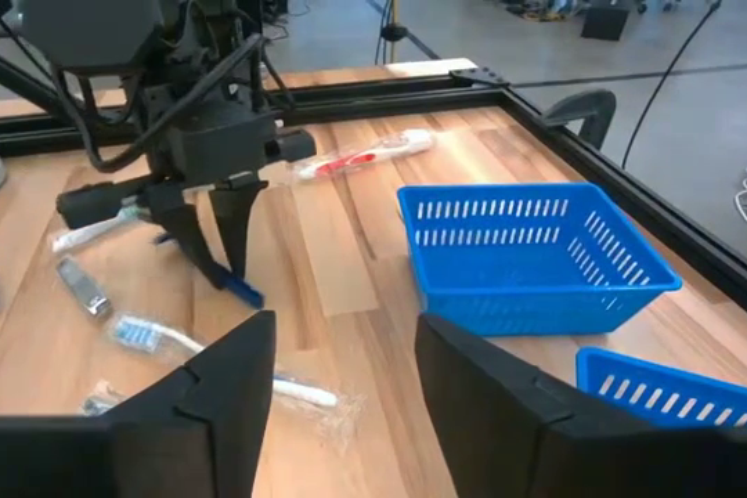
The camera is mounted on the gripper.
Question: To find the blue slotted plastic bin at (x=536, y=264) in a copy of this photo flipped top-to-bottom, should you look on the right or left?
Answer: Right.

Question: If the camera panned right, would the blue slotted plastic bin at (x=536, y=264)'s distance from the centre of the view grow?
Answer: No.

